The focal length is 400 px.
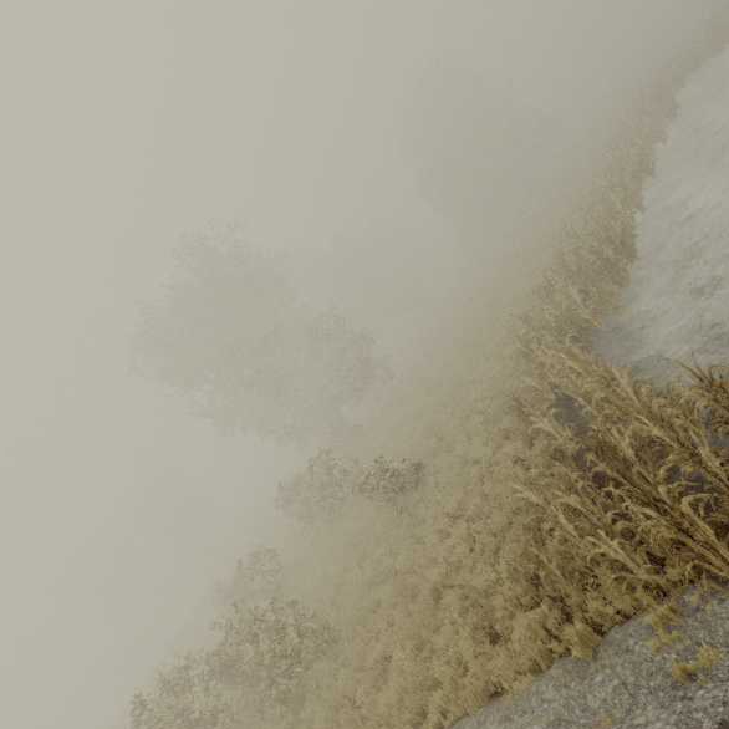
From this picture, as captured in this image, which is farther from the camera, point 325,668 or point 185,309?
point 185,309

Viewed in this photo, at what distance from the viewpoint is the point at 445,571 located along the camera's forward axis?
9781 mm

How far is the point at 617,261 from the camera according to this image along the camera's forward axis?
13.1 metres

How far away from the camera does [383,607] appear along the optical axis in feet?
35.4

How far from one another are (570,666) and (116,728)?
1299 inches

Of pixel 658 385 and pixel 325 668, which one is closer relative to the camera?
pixel 658 385

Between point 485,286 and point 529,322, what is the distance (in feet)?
51.7

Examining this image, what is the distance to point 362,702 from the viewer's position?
361 inches

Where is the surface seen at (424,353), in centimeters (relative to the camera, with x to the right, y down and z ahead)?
(436, -77, 2919)

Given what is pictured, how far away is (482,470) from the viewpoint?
38.9ft

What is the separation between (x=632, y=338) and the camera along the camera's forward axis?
11.2 metres

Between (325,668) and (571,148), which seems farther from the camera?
(571,148)

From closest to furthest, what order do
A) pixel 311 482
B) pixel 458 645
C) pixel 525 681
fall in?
1. pixel 525 681
2. pixel 458 645
3. pixel 311 482

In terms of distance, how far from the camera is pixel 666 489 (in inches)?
189

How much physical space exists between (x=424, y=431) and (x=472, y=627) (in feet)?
30.0

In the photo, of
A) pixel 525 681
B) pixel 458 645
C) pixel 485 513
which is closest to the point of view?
pixel 525 681

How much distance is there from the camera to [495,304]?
23.3 m
